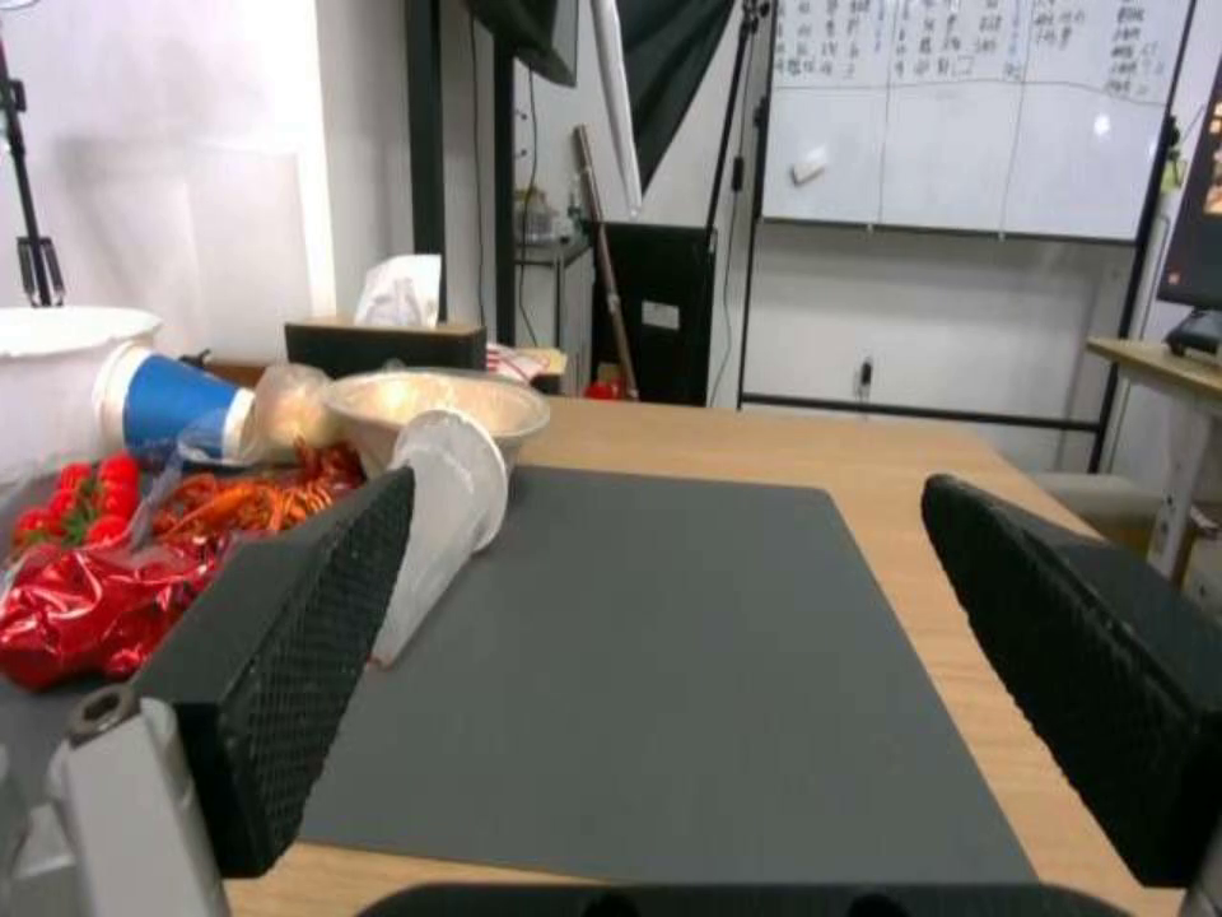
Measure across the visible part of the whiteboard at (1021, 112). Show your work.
Actual size ≈ 141.9 cm
Edges: (772, 98), (1162, 121)
Size in pixels = √((1162 - 772)² + (121 - 98)²) = 391 px
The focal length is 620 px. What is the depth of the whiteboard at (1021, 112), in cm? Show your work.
Depth = focal length × actual size / size in pixels = 620 × 141.9 / 391 = 225.0 cm
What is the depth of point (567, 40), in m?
1.251
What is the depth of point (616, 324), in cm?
282.8
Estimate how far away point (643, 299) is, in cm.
281.6
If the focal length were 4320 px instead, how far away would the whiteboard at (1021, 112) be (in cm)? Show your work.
Depth = focal length × actual size / size in pixels = 4320 × 141.9 / 391 = 1567.8 cm
